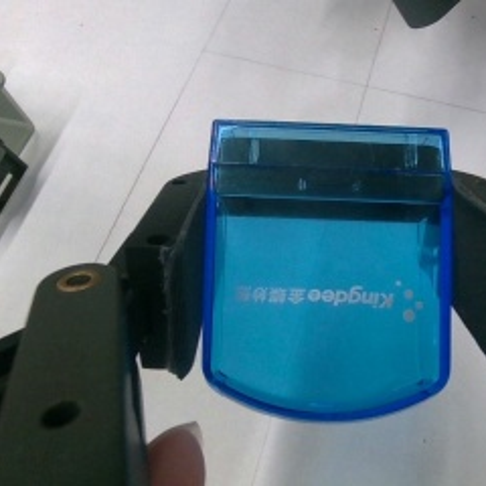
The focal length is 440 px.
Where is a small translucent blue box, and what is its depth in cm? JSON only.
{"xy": [327, 288], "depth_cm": 8.1}
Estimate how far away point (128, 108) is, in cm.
22.7
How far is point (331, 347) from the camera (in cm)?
7.9
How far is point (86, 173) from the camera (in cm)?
21.0
